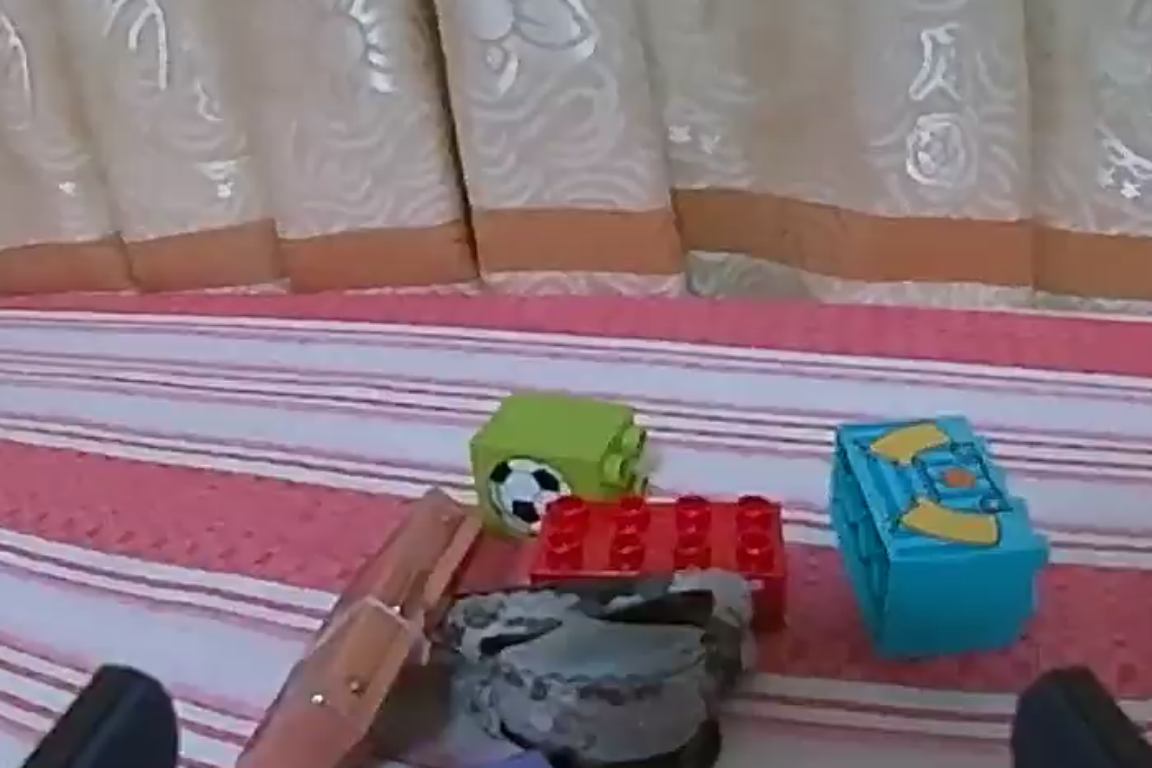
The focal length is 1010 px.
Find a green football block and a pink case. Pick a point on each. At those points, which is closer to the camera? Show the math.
Green football block: at (559, 462), depth ~ 27.2 cm
Pink case: at (366, 656), depth ~ 19.5 cm
Compare the depths: 19.5 < 27.2
Answer: pink case
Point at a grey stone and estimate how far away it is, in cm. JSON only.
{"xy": [605, 681], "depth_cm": 19.2}
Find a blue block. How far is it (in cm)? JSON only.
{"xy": [938, 557], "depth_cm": 21.9}
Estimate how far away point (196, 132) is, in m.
0.447
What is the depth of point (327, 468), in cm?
32.8
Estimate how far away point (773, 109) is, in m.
0.406
